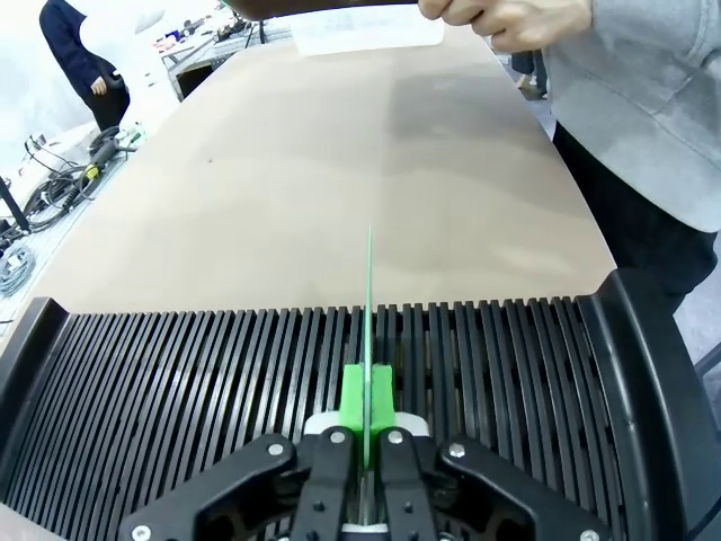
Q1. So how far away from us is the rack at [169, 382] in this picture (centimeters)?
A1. about 23.6 cm

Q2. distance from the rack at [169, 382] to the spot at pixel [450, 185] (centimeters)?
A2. about 28.7 cm

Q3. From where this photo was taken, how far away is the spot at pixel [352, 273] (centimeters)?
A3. about 30.4 cm

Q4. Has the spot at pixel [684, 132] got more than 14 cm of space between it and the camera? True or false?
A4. true

